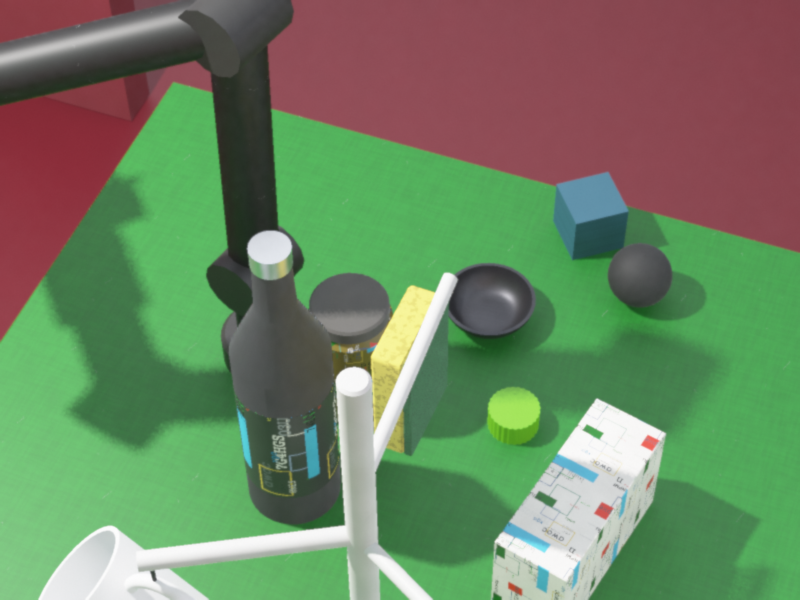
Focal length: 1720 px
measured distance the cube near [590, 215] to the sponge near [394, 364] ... 0.4 m.
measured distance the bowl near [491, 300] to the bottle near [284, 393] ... 0.3 m.
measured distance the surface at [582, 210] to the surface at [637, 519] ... 0.3 m.
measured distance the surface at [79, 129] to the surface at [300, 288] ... 1.3 m.
